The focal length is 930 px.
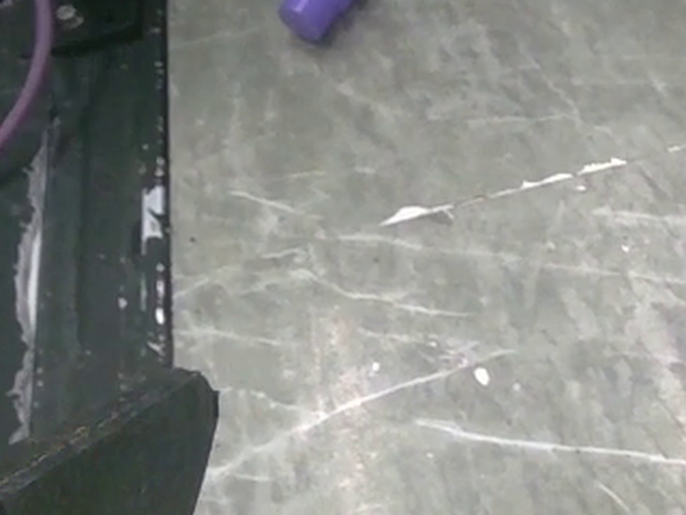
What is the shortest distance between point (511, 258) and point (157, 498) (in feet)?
0.932

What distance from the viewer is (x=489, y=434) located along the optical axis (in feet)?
1.199

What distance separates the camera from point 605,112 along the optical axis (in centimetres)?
42.0

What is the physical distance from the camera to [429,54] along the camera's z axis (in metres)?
0.470

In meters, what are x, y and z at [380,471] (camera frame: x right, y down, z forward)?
(0.016, 0.085, 0.374)

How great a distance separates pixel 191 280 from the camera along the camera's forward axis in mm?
448

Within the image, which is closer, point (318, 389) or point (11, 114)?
point (318, 389)

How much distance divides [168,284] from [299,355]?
0.079 metres

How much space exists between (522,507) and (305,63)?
0.846 feet

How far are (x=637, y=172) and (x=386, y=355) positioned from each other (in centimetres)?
13.7

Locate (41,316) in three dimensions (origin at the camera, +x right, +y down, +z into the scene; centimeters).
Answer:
(-13.7, 2.8, 46.0)

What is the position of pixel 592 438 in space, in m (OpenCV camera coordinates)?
(0.097, 0.071, 0.351)

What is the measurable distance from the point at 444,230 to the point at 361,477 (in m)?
0.115

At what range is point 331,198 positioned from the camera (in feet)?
1.464

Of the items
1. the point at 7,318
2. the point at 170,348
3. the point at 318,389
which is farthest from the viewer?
the point at 7,318

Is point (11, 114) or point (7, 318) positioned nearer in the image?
point (7, 318)

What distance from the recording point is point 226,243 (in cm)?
45.2

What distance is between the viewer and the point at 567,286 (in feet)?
1.262

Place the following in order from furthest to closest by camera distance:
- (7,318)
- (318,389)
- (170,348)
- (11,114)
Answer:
(11,114), (7,318), (170,348), (318,389)

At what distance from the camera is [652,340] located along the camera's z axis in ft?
1.185

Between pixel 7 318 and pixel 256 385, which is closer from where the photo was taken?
pixel 256 385

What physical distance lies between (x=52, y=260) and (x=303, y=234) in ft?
0.409

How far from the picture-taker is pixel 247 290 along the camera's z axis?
1.430 feet
